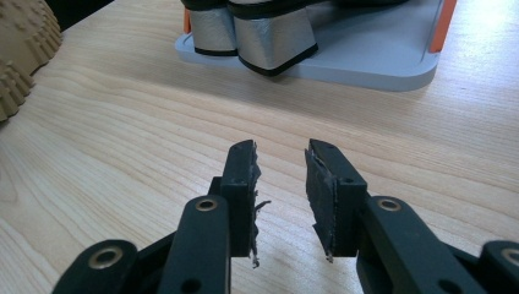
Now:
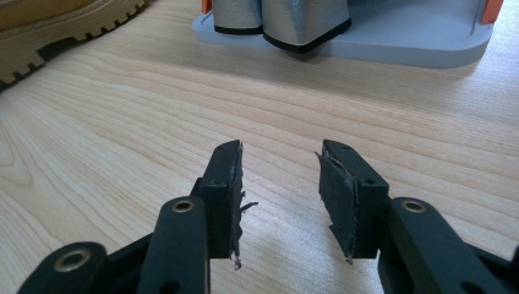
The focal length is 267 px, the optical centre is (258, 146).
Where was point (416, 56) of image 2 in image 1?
[374, 81]
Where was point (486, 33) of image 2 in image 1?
[433, 61]
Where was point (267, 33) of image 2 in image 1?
[241, 56]
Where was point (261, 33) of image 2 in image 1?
[236, 55]
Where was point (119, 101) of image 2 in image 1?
[103, 118]
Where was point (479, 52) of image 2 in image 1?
[428, 78]
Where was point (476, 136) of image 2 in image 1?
[419, 156]
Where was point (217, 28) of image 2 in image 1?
[197, 50]
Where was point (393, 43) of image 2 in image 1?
[353, 68]
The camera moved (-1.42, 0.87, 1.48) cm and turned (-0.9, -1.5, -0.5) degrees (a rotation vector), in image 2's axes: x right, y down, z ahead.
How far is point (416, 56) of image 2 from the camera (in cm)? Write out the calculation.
Same point in image 1: (374, 81)
Lens distortion: small
Without the rotation = (374, 81) rotated by (0.9, 1.5, 0.5) degrees = (383, 77)
Shift in x = 383 - 416 = -33 px
Pixels from centre = 383 - 258 = 125 px
Depth = (focal length * move right - pixels from centre * move ahead) / shift = (267 * (-1.42) - 125 * 1.48) / (-33) = (-379.14 - 185) / (-33) = -564.14 / (-33) = 17.1 cm
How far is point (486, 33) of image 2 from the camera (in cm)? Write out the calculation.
Same point in image 1: (433, 61)
Lens distortion: small
Without the rotation = (433, 61) rotated by (0.9, 1.5, 0.5) degrees = (445, 56)
Shift in x = 445 - 486 = -41 px
Pixels from centre = 445 - 258 = 187 px
Depth = (focal length * move right - pixels from centre * move ahead) / shift = (267 * (-1.42) - 187 * 1.48) / (-41) = (-379.14 - 276.76) / (-41) = -655.9 / (-41) = 16.0 cm
